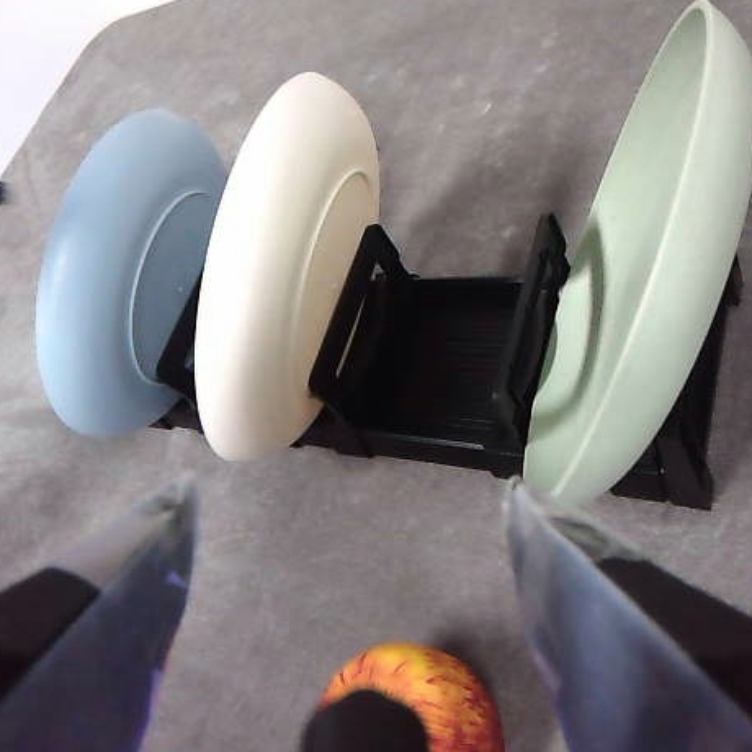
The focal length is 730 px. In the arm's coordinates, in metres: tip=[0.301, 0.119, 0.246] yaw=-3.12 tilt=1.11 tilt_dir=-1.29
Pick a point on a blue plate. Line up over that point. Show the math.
Blue plate: at (129, 237)
Where the gripper would land: (609, 750)
Offset right in the picture ≈ -0.169 m
Offset up in the picture ≈ 0.227 m
Picture right, in the arm's axes = (cos(yaw), sin(yaw)) = (cos(-3.12), sin(-3.12)) = (-1.000, -0.022)
Picture up, in the arm's axes = (-sin(yaw), cos(yaw)) = (0.022, -1.000)
Move = offset right × picture right + offset up × picture up = -0.169 × (-1.000, -0.022) + 0.227 × (0.022, -1.000) = (0.174, -0.223) m
Target = tip + move = (0.301, 0.119) + (0.174, -0.223) = (0.475, -0.104) m
Distance to move = √(0.174² + (-0.223)²) = 0.283 m
Lined up already (within 0.02 m)? 0.283 ≥ 0.02, so no
